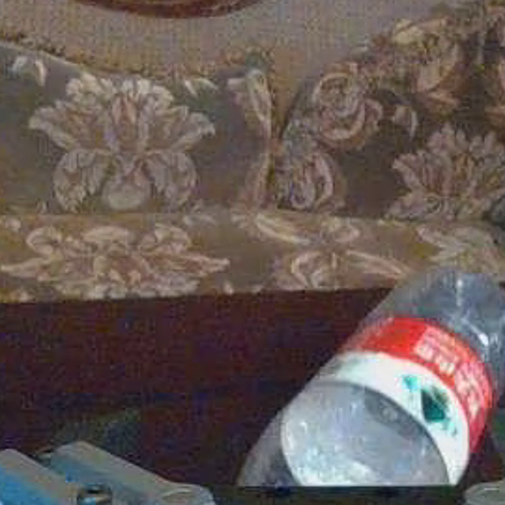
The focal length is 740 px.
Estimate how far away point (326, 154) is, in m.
1.380
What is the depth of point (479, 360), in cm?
28.4
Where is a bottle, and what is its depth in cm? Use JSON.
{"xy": [393, 416], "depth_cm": 24.5}
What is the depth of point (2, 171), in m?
1.166
